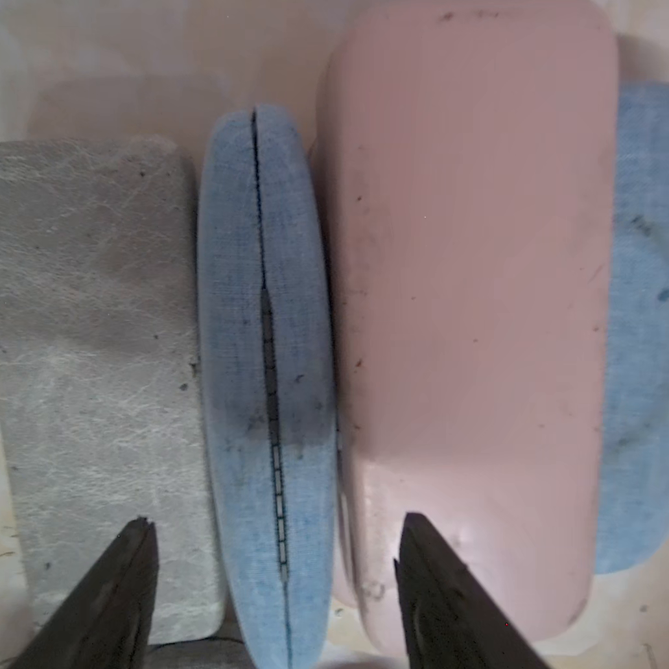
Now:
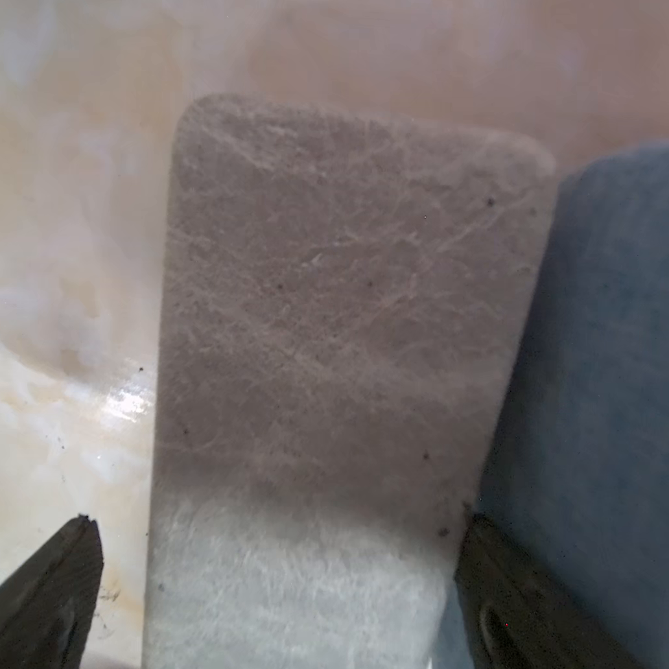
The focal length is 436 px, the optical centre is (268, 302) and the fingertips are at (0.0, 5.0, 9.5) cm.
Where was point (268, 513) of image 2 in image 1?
[69, 397]
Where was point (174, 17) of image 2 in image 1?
out of view
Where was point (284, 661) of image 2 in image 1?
[110, 508]
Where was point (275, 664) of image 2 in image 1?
[105, 512]
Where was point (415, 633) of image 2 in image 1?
[192, 467]
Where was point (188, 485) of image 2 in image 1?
[14, 388]
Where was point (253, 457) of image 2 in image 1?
[50, 360]
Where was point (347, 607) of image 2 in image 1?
[140, 456]
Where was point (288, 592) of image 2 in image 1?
[98, 453]
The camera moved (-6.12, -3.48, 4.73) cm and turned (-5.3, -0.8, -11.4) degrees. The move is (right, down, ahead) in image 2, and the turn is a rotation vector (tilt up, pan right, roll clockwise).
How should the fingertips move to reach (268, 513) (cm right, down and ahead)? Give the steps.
In image 1: (69, 397)
Lens distortion: small
Without the rotation = (69, 397) rotated by (5.3, 0.8, 11.4) degrees = (68, 316)
Disparity in x = 68 - 268 = -200 px
Pixels from centre = 68 - 268 = -200 px
Depth = (focal length * move right - pixels from centre * move ahead) / disparity = (436 * (-6.12) - (-200) * 4.73) / (-200) = (-2668.32 - (-946)) / (-200) = -1722.32 / (-200) = 8.6 cm
Right of the camera ~ 0.0 cm
Down from the camera ~ 3.9 cm
From the fingertips = (right, down, depth) - fingertips = (0.0, 3.9, 8.6) - (0.0, 5.0, 9.5) = (0.0, -1.1, -0.9) cm
Would closing now pinch that exact spot? maybe
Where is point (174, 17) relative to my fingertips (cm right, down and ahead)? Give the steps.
In image 1: out of view, so can't triangulate
Depth by eye ~ 9.1 cm
Right of the camera ~ -2.0 cm
Down from the camera ~ -5.6 cm
From the fingertips = (right, down, depth) - fingertips = (-2.0, -5.6, 9.1) - (0.0, 5.0, 9.5) = (-2.0, -10.6, -0.4) cm
Would closing now pinch that exact spot? no
